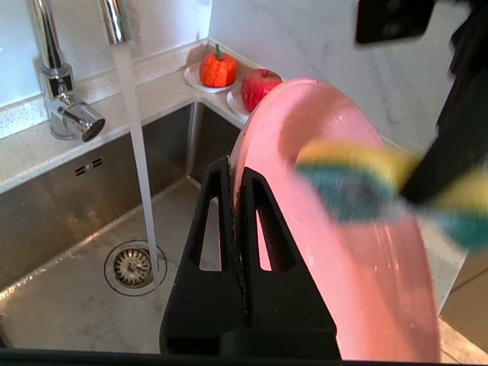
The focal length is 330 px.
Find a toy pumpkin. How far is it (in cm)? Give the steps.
Position in the image: (218, 69)
Edge pixels: (203, 87), (231, 56)
Apparent size = √((231 - 203)² + (87 - 56)²) = 42 px
True size ≈ 8.2 cm
Distance from the camera = focal length × true size / apparent size = 330 × 8.2 / 42 = 64.4 cm
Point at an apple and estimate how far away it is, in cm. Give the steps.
Position in the image: (257, 86)
Edge pixels: (242, 99), (271, 71)
Apparent size = √((271 - 242)² + (99 - 71)²) = 40 px
True size ≈ 7.3 cm
Distance from the camera = focal length × true size / apparent size = 330 × 7.3 / 40 = 60.2 cm
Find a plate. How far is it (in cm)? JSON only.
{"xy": [357, 294], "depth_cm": 21.8}
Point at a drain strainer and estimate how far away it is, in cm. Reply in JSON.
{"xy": [133, 267], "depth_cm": 66.8}
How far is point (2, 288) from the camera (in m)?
0.595
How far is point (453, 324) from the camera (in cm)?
112.1
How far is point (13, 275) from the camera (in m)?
0.596
